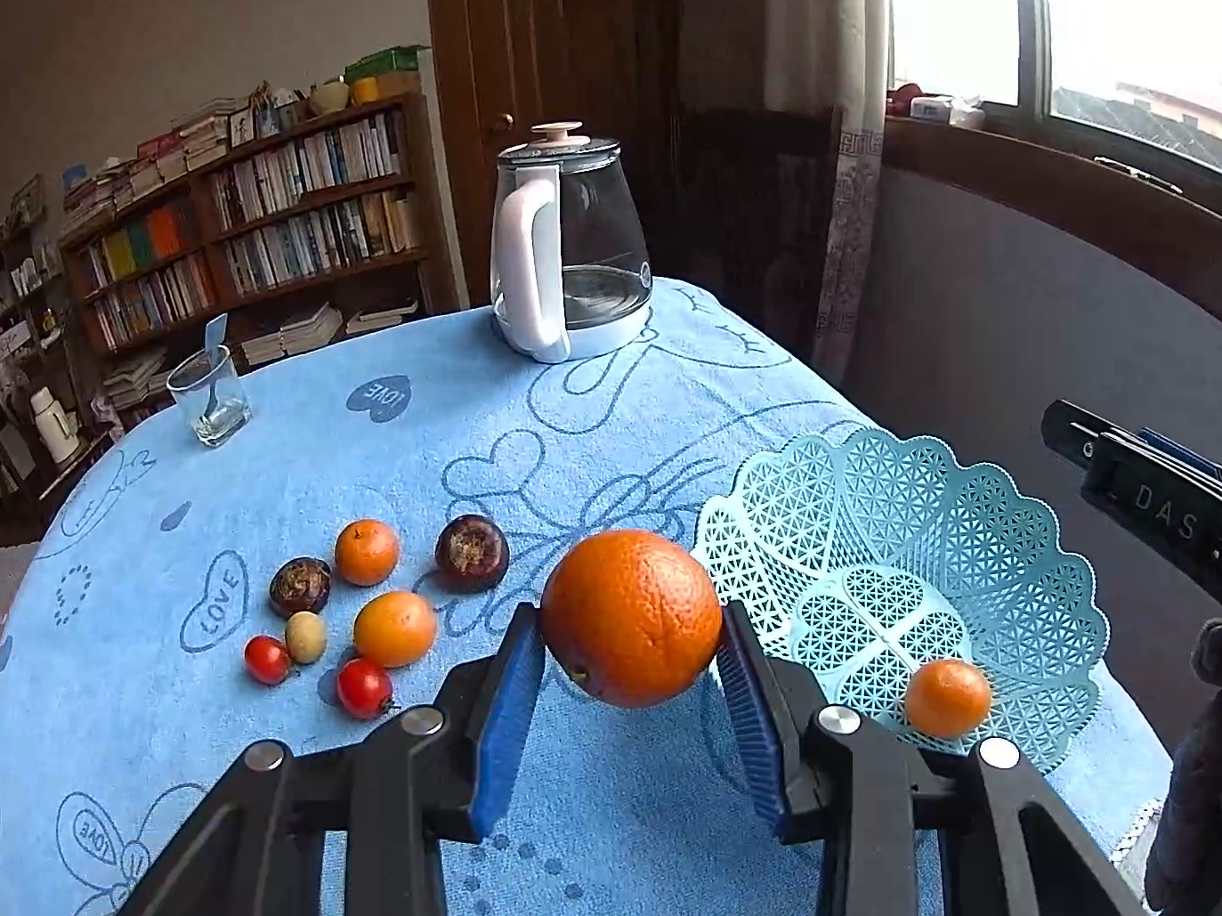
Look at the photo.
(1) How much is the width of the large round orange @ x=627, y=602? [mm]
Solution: 35 mm
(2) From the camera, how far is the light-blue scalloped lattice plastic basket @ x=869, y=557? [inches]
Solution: 11.6 in
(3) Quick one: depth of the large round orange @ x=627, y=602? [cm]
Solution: 10.0 cm
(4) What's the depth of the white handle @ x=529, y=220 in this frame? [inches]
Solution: 14.2 in
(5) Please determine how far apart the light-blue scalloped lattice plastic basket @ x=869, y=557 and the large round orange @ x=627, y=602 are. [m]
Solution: 0.242 m
